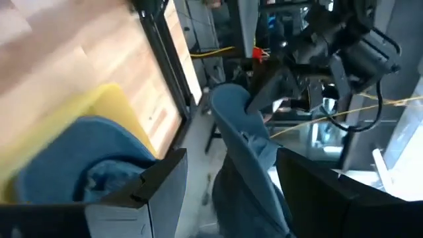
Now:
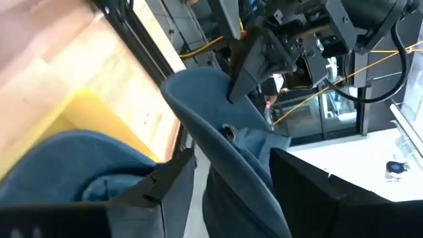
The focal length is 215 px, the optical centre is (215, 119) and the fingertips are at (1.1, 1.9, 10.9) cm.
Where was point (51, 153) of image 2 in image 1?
[74, 133]
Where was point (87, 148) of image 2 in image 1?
[103, 134]
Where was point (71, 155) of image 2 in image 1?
[89, 137]
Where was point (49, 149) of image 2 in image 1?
[73, 129]
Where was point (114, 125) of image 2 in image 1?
[126, 116]
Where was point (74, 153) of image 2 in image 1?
[91, 136]
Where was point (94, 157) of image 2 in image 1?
[106, 142]
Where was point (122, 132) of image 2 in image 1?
[132, 124]
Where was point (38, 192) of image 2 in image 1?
[57, 163]
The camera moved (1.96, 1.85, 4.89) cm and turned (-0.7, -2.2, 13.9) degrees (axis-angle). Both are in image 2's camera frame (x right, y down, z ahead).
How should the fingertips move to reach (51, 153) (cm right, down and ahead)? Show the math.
Same point in image 1: (74, 133)
Lens distortion: small
Corrected for the turn = (74, 133) rotated by (0.7, 2.2, -13.9) degrees = (93, 162)
Shift in x = 93 - 51 = 42 px
Pixels from centre = 93 - 215 = -122 px
Depth = (focal length * move right - pixels from centre * move ahead) / shift = (215 * 1.96 - (-122) * 4.89) / 42 = (421.4 - (-596.58)) / 42 = 1017.98 / 42 = 24.2 cm
Right of the camera ~ -18.7 cm
Down from the camera ~ 3.9 cm
Offset = (right, down, depth) - fingertips = (-18.7, 3.9, 24.2) - (1.1, 1.9, 10.9) = (-19.8, 2.0, 13.3) cm
Between the fingers? no
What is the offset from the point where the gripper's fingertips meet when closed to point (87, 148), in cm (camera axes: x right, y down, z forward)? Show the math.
Same point in image 1: (103, 134)
Lens distortion: small
Corrected for the turn = (103, 134) rotated by (0.7, 2.2, -13.9) degrees = (120, 156)
Shift in x = 120 - 87 = 33 px
Pixels from centre = 120 - 215 = -95 px
Depth = (focal length * move right - pixels from centre * move ahead) / shift = (215 * 1.96 - (-95) * 4.89) / 33 = (421.4 - (-464.55)) / 33 = 885.95 / 33 = 26.8 cm
Right of the camera ~ -16.1 cm
Down from the camera ~ 3.7 cm
Offset = (right, down, depth) - fingertips = (-16.1, 3.7, 26.8) - (1.1, 1.9, 10.9) = (-17.2, 1.8, 15.9) cm
Between the fingers? no
